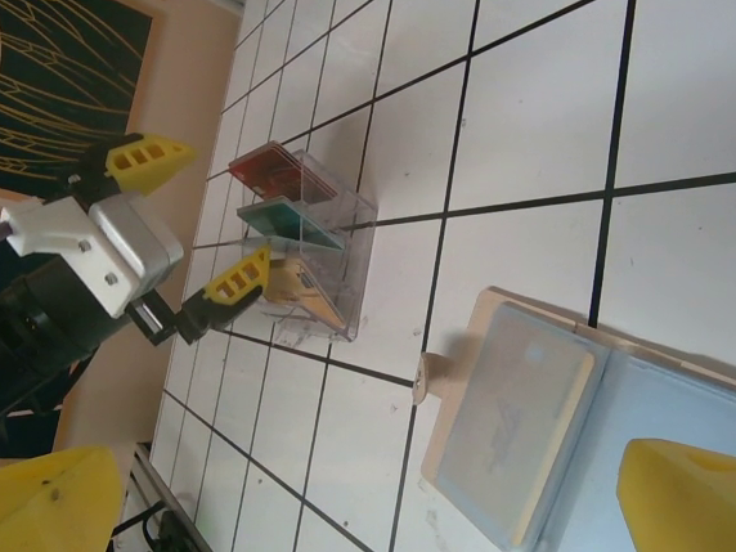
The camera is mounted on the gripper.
Operator: Pick the nearer of point (263, 499) and point (250, 117).
Robot: Pretty sure it's point (263, 499).
Operator: Pick the nearer of point (607, 152) and point (315, 137).
Robot: Pretty sure it's point (607, 152).
Operator: Pick the nearer of point (393, 314) and point (649, 382).
Robot: Pretty sure it's point (649, 382).
Operator: what depth is point (283, 269) at
In meters, please. A rough figure will do.
Robot: Somewhere near 0.34 meters.
